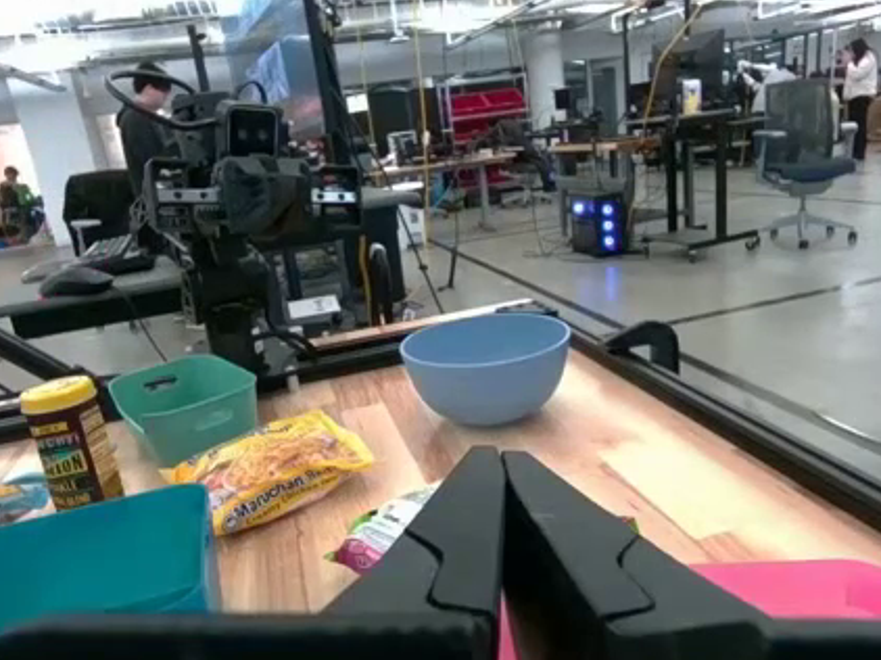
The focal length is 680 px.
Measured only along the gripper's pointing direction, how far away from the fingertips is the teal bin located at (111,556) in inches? ~9.4 inches
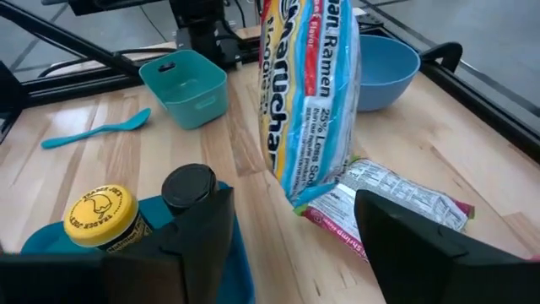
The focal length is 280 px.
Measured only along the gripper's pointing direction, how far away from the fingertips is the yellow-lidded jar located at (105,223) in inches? ~2.7 inches
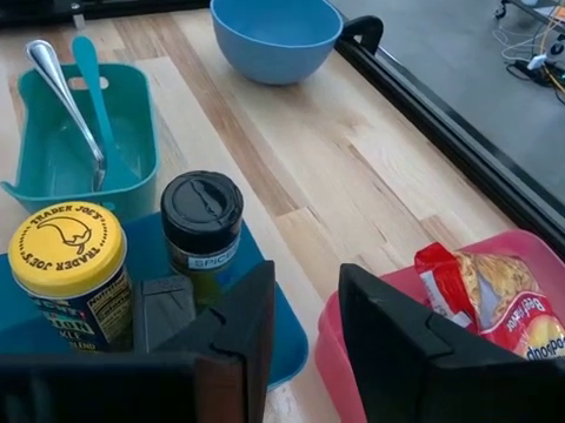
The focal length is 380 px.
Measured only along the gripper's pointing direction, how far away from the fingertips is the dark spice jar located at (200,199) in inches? ~3.9 inches
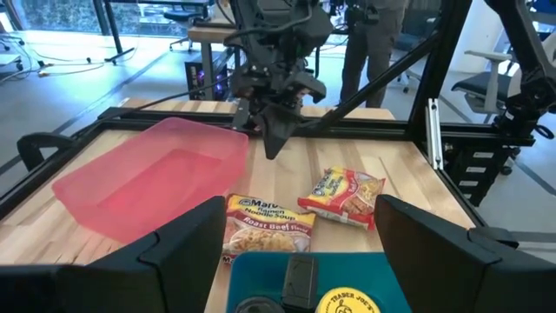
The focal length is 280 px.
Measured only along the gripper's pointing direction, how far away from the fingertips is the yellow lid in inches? ~2.7 inches
